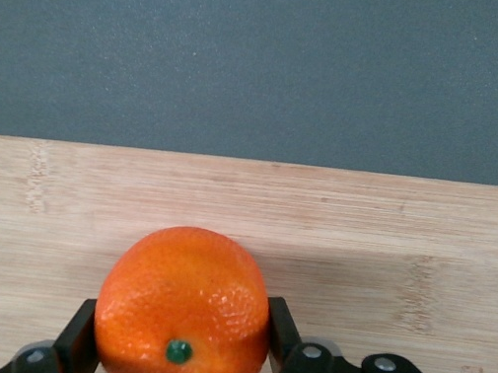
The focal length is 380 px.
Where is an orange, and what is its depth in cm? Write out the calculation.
Position in the image: (181, 308)
Opposite edges: (95, 322), (267, 322)
Apparent span = 267 - 95 = 172 px
True span ≈ 6.0 cm
Depth = focal length × true span / apparent span = 380 × 6.0 / 172 = 13.3 cm
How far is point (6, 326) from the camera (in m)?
0.188
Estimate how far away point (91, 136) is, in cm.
19.3
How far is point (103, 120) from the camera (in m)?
0.192
